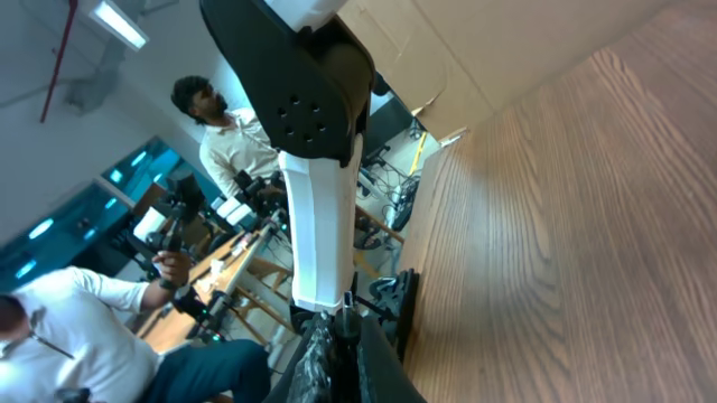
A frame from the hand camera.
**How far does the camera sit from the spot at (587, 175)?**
47.1 cm

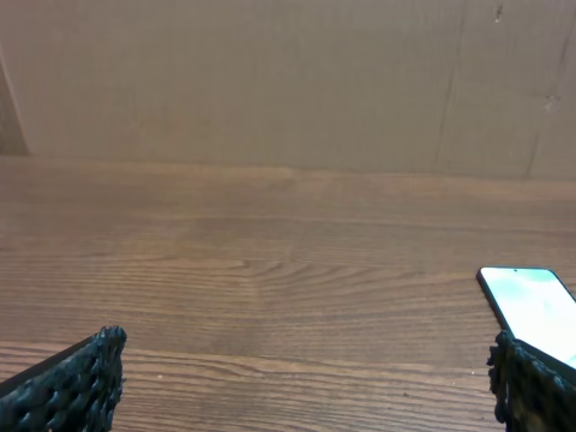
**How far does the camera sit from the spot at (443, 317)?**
33.2 cm

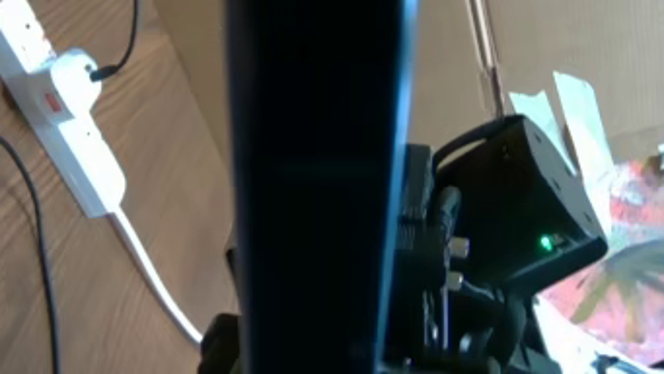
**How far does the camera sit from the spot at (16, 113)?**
52.0 cm

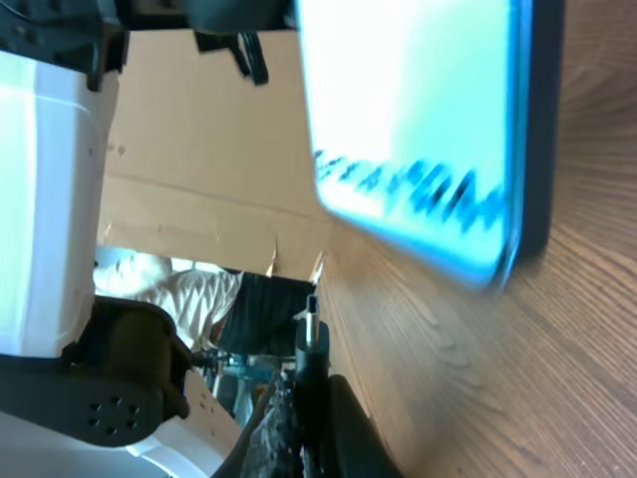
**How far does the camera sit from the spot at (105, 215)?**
85.4 cm

